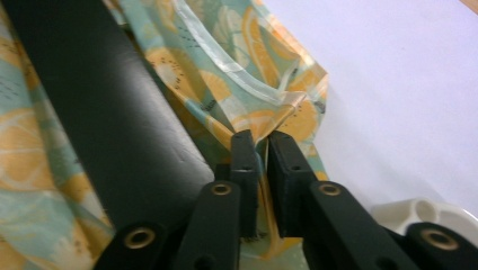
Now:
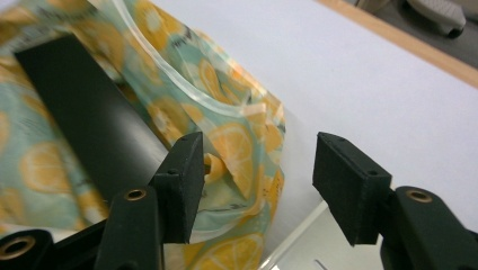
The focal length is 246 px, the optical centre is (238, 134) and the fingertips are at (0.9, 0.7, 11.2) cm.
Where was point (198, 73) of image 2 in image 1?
[242, 26]
